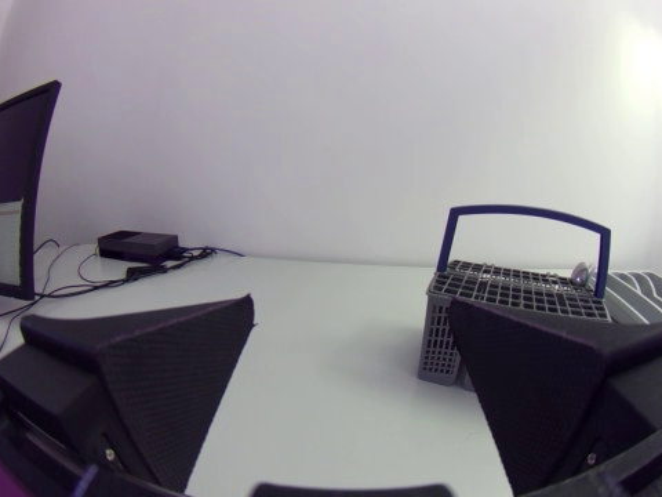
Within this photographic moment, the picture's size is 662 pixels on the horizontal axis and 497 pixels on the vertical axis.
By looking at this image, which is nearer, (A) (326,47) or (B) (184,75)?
(A) (326,47)

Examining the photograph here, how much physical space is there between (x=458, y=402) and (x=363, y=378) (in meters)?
0.12

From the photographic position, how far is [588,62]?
0.57 meters

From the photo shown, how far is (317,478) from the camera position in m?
0.22

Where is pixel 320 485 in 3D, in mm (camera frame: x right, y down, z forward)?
(-13, 203, 212)

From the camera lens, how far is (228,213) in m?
0.82

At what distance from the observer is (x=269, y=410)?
30.4 centimetres

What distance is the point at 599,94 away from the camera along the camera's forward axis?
0.59 metres

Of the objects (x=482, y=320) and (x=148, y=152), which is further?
(x=148, y=152)

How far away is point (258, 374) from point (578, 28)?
118.7cm

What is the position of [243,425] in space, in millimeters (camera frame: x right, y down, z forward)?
(-92, 183, 277)

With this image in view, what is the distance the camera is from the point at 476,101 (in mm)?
668

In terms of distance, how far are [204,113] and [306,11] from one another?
0.39m

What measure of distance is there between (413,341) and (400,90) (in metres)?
0.58

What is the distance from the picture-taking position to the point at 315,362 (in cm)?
39.9

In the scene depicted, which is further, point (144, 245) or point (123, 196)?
point (123, 196)

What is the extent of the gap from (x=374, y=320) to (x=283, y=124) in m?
0.53

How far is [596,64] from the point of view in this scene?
56.5 centimetres

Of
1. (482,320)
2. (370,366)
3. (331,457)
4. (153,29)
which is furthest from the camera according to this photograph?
(153,29)

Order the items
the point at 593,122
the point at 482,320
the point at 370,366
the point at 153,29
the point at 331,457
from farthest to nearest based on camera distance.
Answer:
the point at 153,29 → the point at 593,122 → the point at 370,366 → the point at 331,457 → the point at 482,320

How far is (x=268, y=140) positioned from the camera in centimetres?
75.6

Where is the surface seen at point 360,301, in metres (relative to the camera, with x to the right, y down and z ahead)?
(0.056, 0.102, 0.588)

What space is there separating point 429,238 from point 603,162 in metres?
0.62
